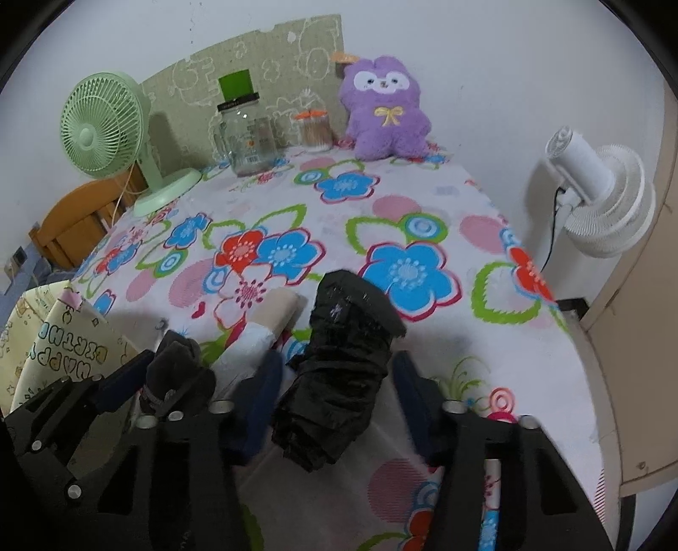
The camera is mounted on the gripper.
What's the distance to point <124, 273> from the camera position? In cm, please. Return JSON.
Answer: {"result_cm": 27.2}
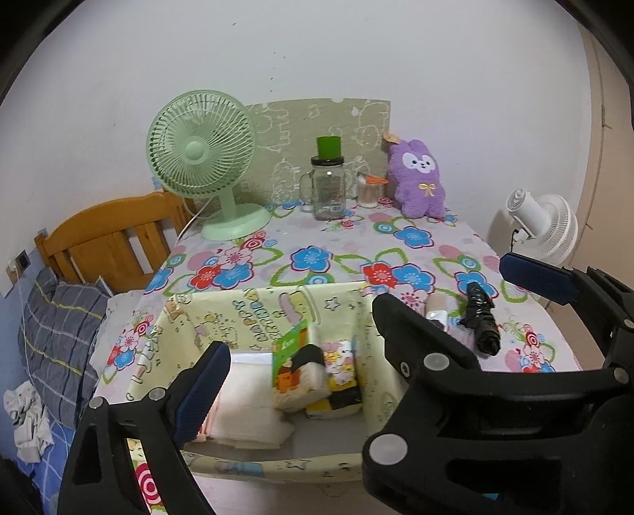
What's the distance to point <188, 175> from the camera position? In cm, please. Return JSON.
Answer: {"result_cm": 36.7}
